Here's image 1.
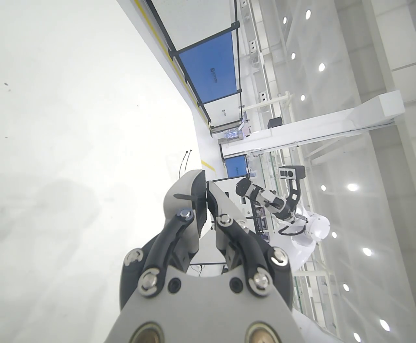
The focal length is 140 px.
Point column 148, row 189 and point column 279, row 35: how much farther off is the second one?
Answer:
3.76m
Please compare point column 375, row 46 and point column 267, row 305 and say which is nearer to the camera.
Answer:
point column 267, row 305
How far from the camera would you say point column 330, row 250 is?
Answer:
3.82m
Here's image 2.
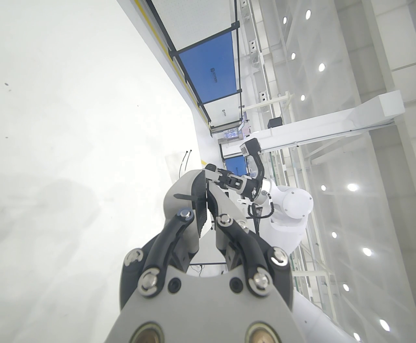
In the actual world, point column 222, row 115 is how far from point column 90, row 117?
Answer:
2.99m
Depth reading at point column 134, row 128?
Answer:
0.28m
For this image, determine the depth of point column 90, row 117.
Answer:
0.20m
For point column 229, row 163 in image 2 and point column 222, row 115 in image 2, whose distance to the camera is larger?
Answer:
point column 229, row 163 in image 2
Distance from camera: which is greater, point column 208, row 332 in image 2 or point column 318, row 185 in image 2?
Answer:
point column 318, row 185 in image 2
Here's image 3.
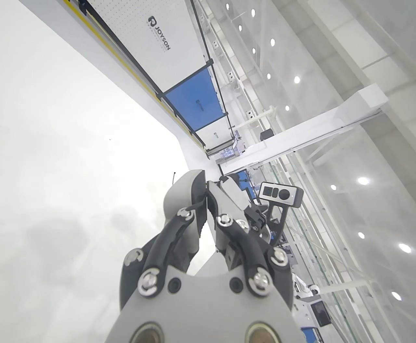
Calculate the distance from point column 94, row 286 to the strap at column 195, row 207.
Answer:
0.20m
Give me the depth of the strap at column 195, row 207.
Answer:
0.10m
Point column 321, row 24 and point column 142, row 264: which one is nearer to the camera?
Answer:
point column 142, row 264
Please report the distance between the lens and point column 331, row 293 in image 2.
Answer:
3.91m
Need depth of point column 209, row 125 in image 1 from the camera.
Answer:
3.19m
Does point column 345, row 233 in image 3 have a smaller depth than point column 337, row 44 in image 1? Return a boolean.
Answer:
false
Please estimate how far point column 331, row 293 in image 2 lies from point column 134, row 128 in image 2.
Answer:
6.06m
